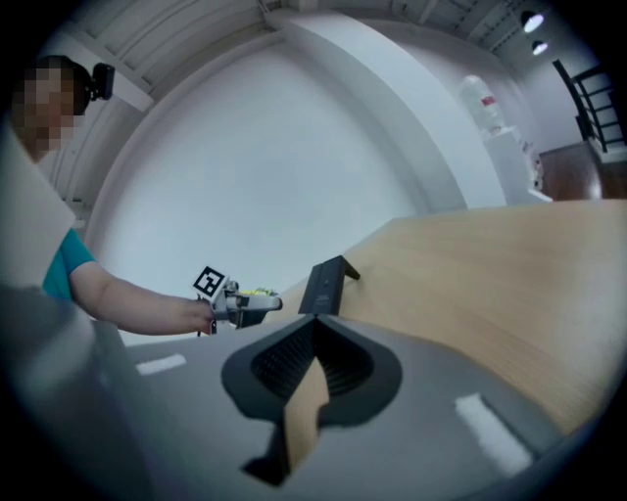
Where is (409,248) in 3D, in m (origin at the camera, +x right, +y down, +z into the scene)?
(0.289, 0.003, 0.409)

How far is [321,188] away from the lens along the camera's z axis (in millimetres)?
748

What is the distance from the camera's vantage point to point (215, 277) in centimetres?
26.3

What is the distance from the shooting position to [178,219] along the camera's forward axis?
2.412 ft

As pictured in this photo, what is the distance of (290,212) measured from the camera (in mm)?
761

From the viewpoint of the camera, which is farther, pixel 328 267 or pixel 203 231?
pixel 203 231

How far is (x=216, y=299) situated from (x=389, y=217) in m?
0.849

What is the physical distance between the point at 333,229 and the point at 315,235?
9.9 cm

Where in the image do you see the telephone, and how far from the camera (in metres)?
(322, 287), 0.352 metres

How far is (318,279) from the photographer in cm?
37.9

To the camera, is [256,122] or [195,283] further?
[256,122]

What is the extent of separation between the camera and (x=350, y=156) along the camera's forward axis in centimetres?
72.4

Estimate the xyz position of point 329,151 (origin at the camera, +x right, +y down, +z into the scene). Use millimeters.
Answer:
(82, -521, 720)

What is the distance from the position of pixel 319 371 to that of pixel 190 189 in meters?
1.077

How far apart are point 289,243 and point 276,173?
381 mm

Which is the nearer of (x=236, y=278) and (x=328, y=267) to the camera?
(x=328, y=267)

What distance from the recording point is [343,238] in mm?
786

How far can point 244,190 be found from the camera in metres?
0.735
